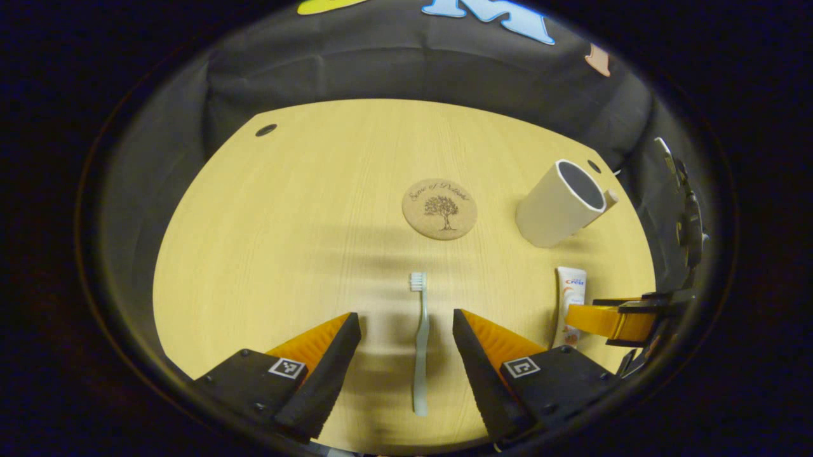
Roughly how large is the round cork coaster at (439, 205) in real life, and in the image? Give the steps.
True size ~ 8.2 cm
Edges: (402, 209), (476, 209)
Apparent size = 476 - 402 = 74 px
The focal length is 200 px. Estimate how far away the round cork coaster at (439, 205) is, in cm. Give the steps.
Depth = focal length * true size / apparent size = 200 * 8.2 / 74 = 22.2 cm
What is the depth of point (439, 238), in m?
0.20
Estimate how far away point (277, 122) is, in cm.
29.0
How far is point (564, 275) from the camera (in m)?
0.18
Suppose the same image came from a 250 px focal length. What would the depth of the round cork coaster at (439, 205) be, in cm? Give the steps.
Depth = focal length * true size / apparent size = 250 * 8.2 / 74 = 27.7 cm
